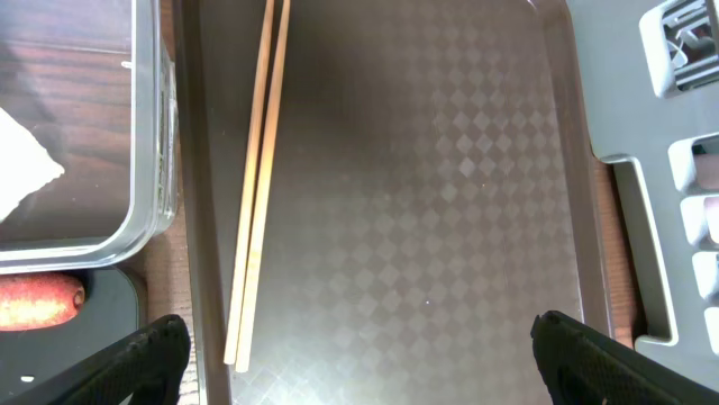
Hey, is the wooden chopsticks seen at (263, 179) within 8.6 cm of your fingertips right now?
nope
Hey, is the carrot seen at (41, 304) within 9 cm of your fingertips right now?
nope
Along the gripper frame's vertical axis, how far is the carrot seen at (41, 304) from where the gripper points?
5.0 cm down
